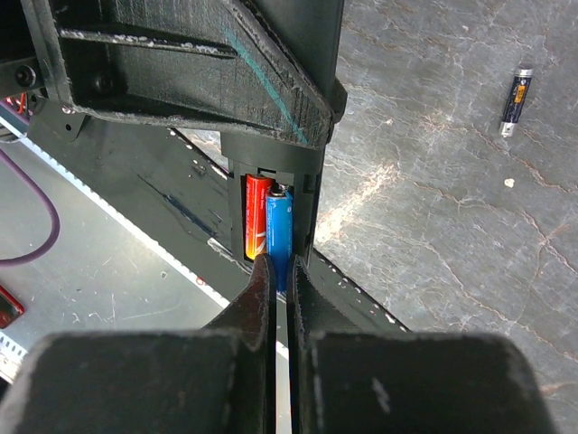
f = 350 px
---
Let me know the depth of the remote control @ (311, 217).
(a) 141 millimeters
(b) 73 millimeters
a
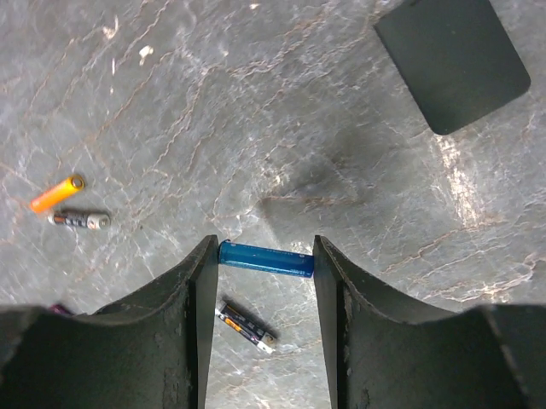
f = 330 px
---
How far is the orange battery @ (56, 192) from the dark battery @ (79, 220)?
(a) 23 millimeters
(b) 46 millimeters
a
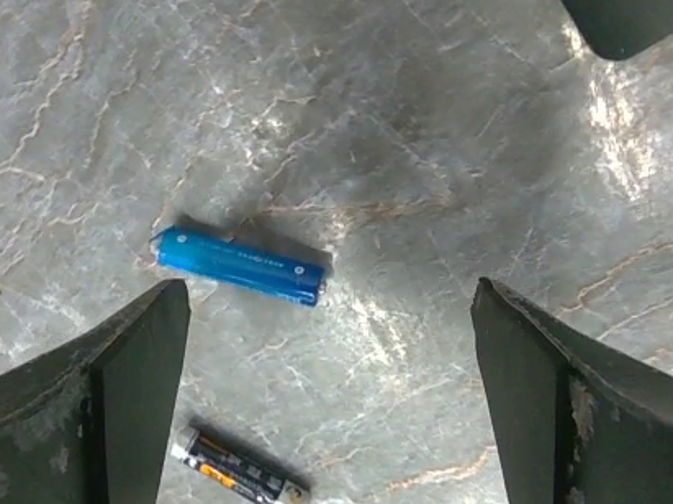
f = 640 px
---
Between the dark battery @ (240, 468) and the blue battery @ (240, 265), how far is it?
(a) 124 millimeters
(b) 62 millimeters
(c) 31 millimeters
b
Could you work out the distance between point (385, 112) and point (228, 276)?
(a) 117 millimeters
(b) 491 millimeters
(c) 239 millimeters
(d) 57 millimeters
d
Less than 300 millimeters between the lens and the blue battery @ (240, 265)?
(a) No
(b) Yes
b
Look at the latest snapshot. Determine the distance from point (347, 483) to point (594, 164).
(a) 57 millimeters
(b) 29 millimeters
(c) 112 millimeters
c
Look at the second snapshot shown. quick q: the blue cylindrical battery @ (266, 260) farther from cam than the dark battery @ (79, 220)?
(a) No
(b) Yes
a
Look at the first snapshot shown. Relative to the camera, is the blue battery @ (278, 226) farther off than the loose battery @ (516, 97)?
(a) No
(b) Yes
a
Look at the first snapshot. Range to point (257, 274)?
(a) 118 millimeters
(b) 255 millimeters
a
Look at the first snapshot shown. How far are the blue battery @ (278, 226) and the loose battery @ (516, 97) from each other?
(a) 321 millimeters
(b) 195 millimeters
b
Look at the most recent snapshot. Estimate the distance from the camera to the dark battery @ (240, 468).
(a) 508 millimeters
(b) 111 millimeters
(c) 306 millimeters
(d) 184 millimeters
d
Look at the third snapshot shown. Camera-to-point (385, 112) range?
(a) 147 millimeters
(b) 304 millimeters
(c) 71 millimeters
a
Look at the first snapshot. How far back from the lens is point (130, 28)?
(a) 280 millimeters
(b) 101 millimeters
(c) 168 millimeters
b
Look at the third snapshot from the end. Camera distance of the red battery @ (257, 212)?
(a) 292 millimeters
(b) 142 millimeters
b
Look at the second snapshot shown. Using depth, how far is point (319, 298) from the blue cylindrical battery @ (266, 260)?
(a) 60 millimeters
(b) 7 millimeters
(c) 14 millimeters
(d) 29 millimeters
d
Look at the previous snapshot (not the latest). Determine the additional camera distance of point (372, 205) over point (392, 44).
23 millimeters
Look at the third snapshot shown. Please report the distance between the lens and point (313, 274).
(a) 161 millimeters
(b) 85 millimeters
a
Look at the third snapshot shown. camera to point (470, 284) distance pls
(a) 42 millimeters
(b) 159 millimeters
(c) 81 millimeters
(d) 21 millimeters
b
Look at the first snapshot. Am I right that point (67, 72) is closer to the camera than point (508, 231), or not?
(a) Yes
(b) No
a
